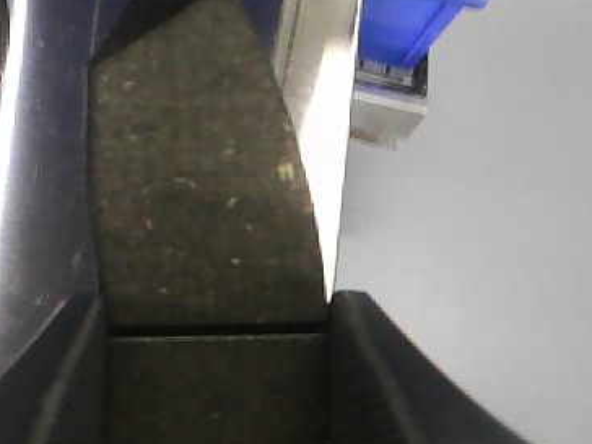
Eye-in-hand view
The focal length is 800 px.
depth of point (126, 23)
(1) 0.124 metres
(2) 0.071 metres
(1)
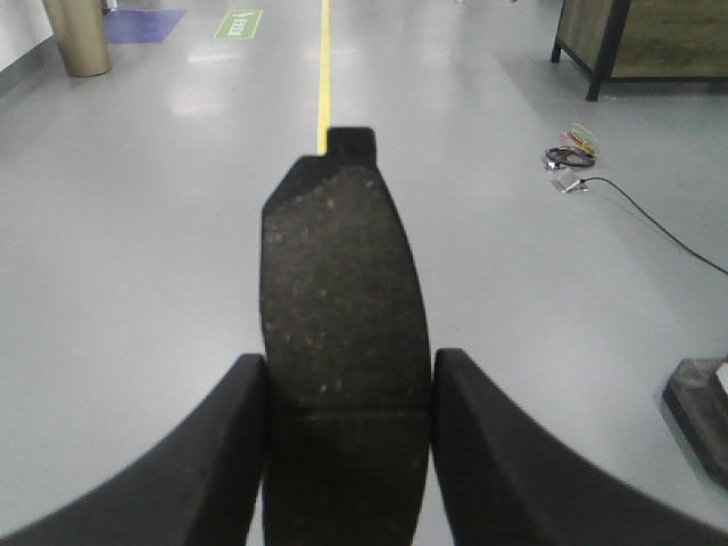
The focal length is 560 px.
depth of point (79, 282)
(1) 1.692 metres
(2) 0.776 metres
(1)
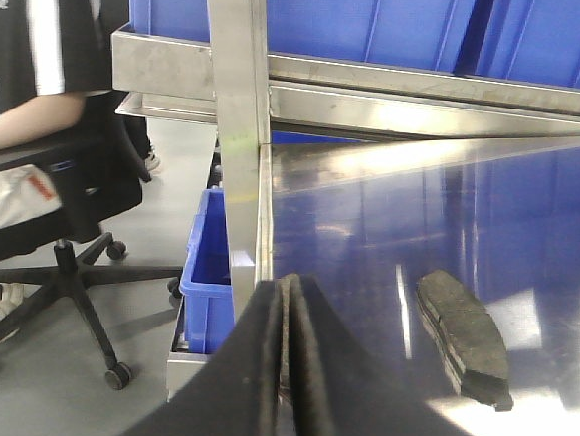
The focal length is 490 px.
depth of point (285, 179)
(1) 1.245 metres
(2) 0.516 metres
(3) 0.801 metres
(2)
